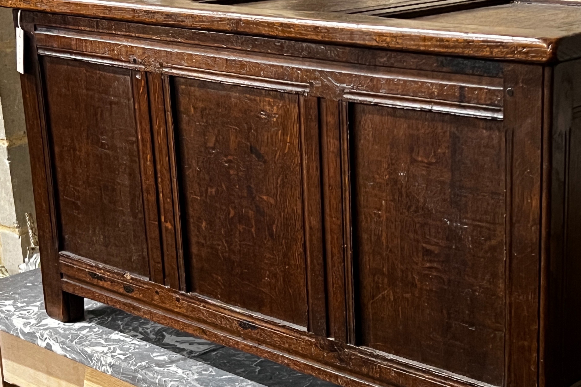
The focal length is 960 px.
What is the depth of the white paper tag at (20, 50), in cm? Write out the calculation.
Opposite edges: (20, 27), (20, 73)
Actual size ≈ 8.3 cm
Size in the image = 73 − 27 = 46 px
Depth = focal length × actual size ÷ size in the image = 960 × 8.3 ÷ 46 = 173.2 cm
